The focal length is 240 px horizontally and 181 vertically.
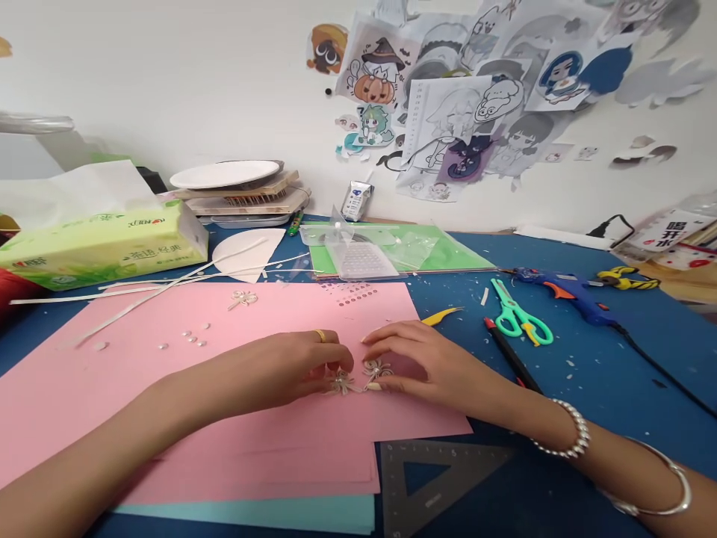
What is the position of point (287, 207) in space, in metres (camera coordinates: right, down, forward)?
(-0.126, -0.144, 0.404)

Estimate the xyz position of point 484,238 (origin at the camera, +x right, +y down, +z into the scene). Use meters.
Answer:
(0.286, -0.094, 0.557)

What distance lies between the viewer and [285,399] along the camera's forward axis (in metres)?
0.15

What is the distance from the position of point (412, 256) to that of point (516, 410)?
26.4 cm

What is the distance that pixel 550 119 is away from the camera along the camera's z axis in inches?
16.62

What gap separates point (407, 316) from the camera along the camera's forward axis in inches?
11.80

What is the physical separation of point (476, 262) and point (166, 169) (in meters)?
0.74

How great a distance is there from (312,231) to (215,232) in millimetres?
180

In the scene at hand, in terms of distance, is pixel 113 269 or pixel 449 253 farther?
pixel 449 253

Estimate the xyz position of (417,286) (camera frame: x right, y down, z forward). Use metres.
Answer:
(0.085, 0.032, 0.348)

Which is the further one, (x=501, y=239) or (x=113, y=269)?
(x=501, y=239)

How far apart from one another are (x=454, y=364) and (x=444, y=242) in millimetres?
336

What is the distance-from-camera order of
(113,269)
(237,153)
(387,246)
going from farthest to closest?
(237,153)
(387,246)
(113,269)

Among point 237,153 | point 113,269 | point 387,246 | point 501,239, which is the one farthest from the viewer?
point 237,153

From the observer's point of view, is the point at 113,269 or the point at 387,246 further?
the point at 387,246

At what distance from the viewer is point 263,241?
38.3 cm

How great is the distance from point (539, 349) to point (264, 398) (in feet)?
0.99

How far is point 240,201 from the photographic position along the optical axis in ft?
1.37

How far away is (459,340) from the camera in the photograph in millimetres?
281

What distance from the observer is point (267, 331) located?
0.25 m

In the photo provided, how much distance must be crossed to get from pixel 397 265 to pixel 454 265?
9.9 cm

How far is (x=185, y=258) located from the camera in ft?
0.96

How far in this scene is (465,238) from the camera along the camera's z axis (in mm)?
558
